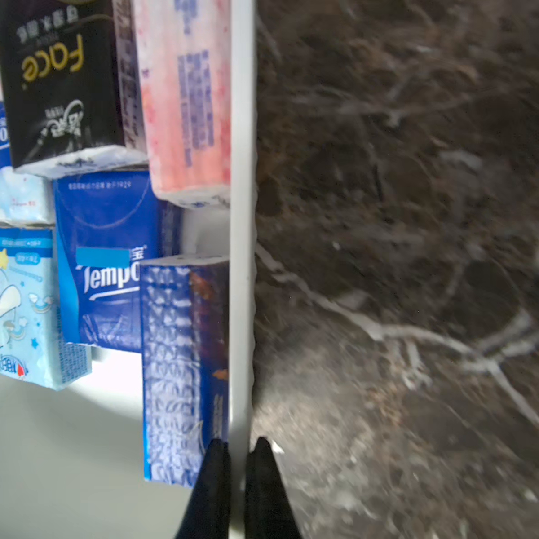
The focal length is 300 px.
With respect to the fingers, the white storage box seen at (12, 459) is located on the left.
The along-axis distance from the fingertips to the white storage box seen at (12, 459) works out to 3.9 centimetres.
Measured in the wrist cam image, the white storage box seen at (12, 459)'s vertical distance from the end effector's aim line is 6.4 centimetres down.
